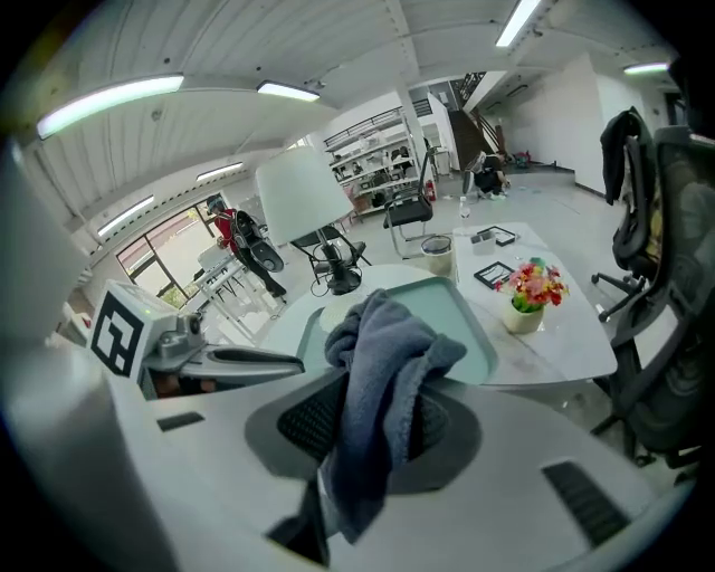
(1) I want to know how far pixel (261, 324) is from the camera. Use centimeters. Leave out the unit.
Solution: 179.9
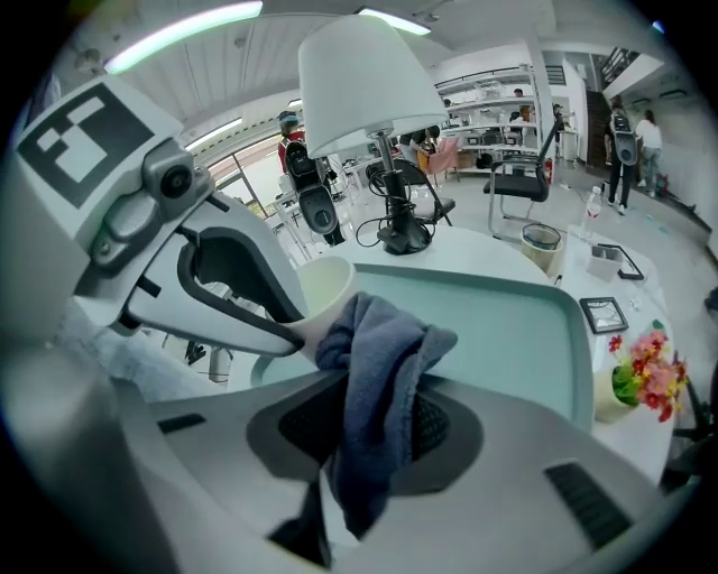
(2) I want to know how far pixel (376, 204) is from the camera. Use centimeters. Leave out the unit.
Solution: 275.5
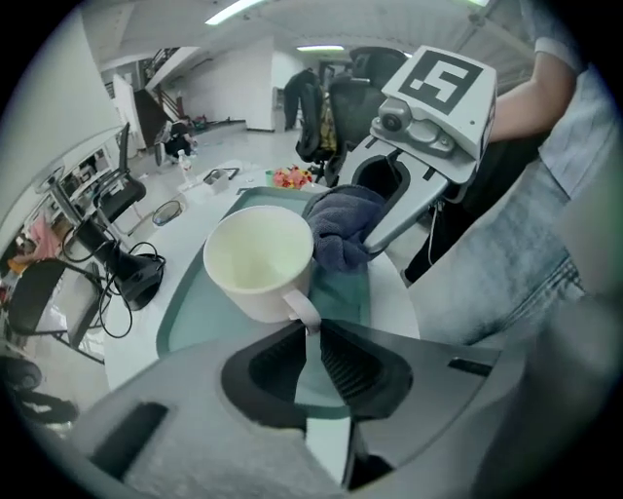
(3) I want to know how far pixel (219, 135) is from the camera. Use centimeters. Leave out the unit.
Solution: 294.0
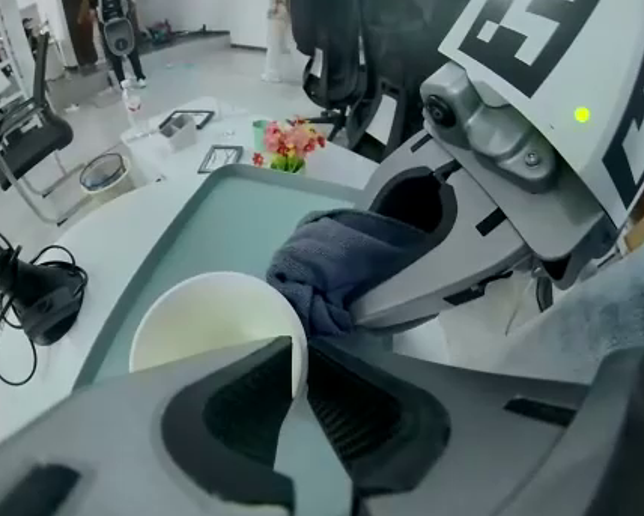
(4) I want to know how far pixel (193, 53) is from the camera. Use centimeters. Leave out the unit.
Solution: 253.2
